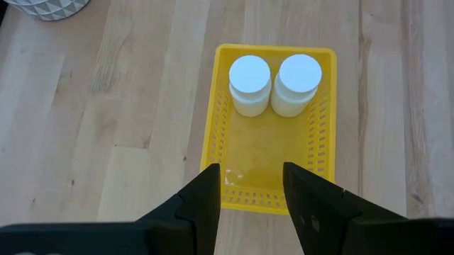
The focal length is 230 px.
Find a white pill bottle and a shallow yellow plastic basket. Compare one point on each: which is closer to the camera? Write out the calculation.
White pill bottle: at (299, 76), depth ≈ 19.3 cm
Shallow yellow plastic basket: at (250, 144), depth ≈ 25.9 cm
Comparison: 19.3 < 25.9
Answer: white pill bottle
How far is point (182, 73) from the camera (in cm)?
28.5
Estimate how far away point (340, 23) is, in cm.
27.9
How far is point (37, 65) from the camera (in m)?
0.308
